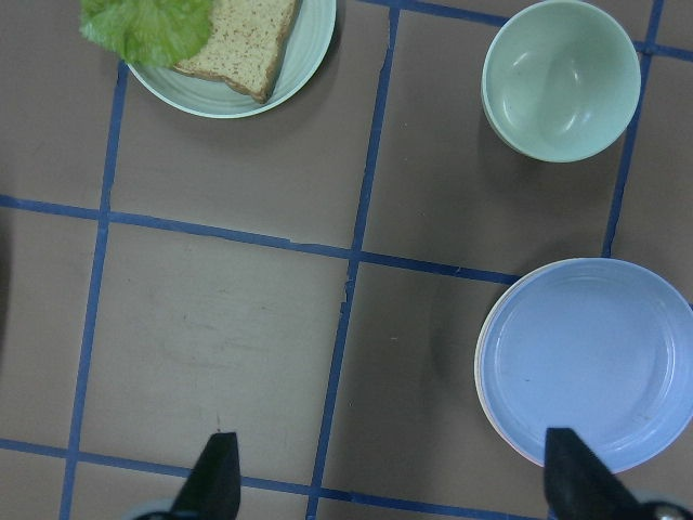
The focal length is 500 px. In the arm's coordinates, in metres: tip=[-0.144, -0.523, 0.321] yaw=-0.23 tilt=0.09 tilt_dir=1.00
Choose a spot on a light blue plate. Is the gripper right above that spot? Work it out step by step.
Light blue plate: pixel (586, 346)
Where the gripper would land: (354, 312)
Offset right in the image ≈ 0.225 m
Offset up in the image ≈ -0.037 m
Image right, in the arm's axes = (cos(yaw), sin(yaw)) = (cos(-0.23), sin(-0.23)) = (0.974, -0.228)
Image up, in the arm's axes = (-sin(yaw), cos(yaw)) = (0.228, 0.974)
Move = offset right * image right + offset up * image up = 0.225 * (0.974, -0.228) + (-0.037) * (0.228, 0.974) = (0.211, -0.087) m
Target = tip + move = (-0.144, -0.523) + (0.211, -0.087) = (0.067, -0.610) m
Length of the move = sqrt(0.211^2 + (-0.087)^2) = 0.228 m
Lined up (within 0.02 m)? 0.228 >= 0.02, so no
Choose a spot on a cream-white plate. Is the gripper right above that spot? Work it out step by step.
Cream-white plate: pixel (203, 98)
Where the gripper would land: (354, 312)
Offset right in the image ≈ -0.137 m
Offset up in the image ≈ 0.204 m
Image right, in the arm's axes = (cos(yaw), sin(yaw)) = (cos(-0.23), sin(-0.23)) = (0.974, -0.228)
Image up, in the arm's axes = (-sin(yaw), cos(yaw)) = (0.228, 0.974)
Move = offset right * image right + offset up * image up = -0.137 * (0.974, -0.228) + 0.204 * (0.228, 0.974) = (-0.087, 0.230) m
Target = tip + move = (-0.144, -0.523) + (-0.087, 0.230) = (-0.231, -0.293) m
Length of the move = sqrt((-0.087)^2 + 0.230^2) = 0.246 m
Lined up (within 0.02 m)? 0.246 >= 0.02, so no
